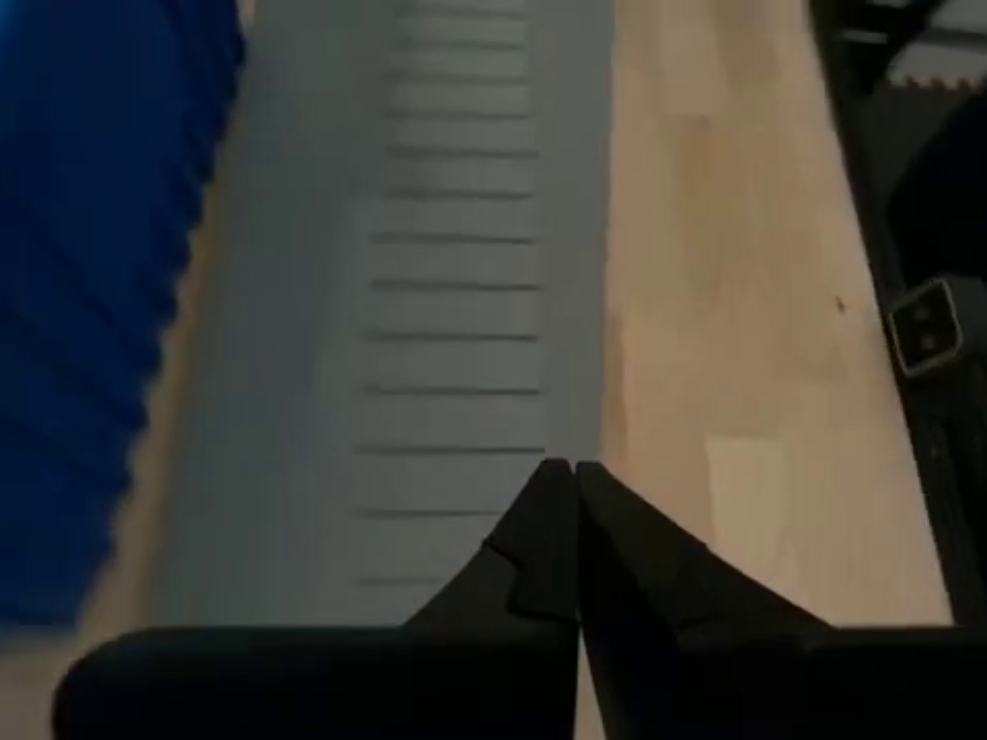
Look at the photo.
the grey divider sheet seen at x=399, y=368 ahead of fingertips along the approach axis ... 23.9 cm
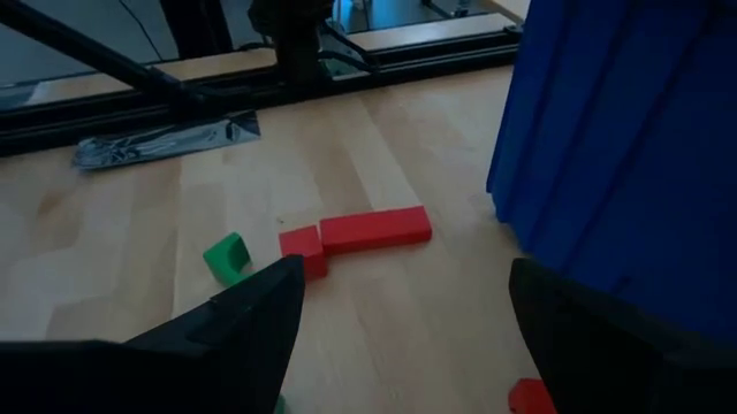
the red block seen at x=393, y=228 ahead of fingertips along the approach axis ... 18.3 cm
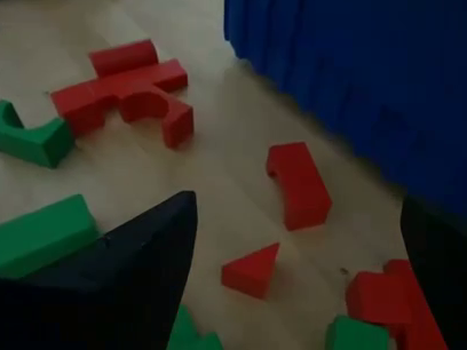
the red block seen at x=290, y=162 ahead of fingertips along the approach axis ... 16.9 cm
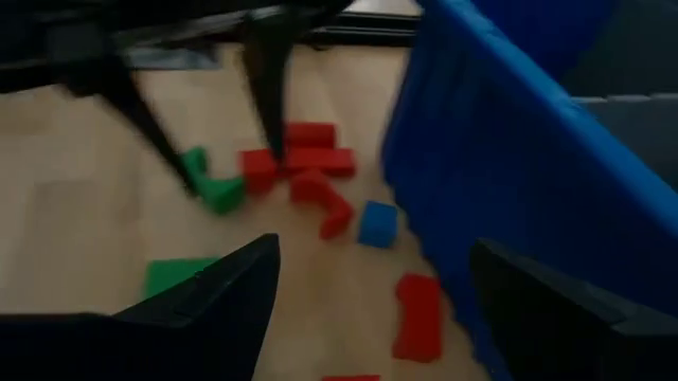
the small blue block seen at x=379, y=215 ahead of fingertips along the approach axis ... 19.4 cm
